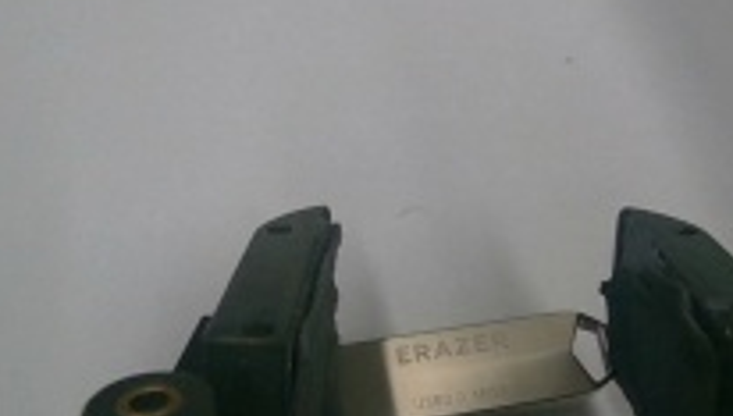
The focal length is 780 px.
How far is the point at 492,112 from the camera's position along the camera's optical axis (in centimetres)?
13.8

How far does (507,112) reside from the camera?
0.453 ft

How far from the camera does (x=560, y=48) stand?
5.76 inches

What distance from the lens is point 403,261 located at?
0.402 feet

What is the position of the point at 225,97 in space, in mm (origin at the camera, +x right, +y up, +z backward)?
(-24, 19, -136)

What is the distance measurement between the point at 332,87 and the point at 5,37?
0.058m

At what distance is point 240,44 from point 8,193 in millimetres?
47

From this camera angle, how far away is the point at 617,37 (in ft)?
0.487

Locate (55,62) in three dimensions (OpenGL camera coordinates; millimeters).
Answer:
(-54, 25, -138)

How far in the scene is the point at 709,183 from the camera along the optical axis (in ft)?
0.436

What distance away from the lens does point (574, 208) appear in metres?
0.129

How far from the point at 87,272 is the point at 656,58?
10.9 cm

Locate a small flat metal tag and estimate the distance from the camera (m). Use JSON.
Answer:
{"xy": [475, 371], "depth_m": 0.092}

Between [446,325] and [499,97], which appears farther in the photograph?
[499,97]

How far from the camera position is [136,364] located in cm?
11.2
